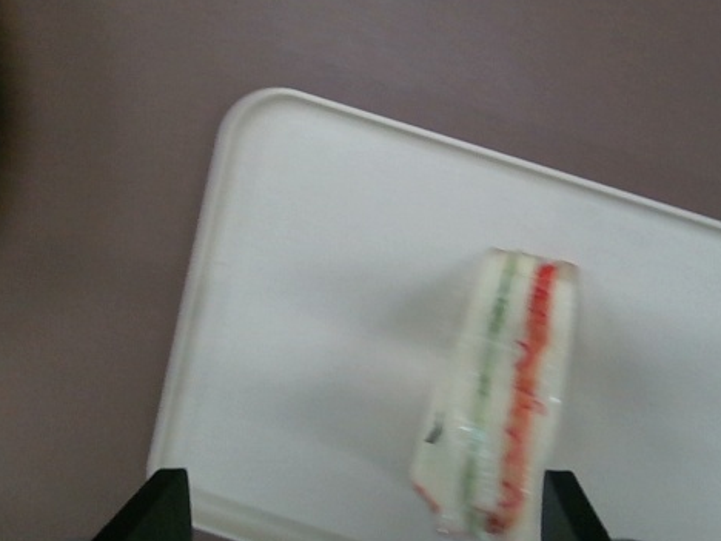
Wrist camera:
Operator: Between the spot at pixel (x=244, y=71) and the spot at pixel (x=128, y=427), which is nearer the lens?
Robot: The spot at pixel (x=244, y=71) is closer.
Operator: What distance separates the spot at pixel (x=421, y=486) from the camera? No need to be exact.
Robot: Its depth is about 11 inches.
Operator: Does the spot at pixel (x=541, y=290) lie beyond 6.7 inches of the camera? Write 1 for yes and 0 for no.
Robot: 1
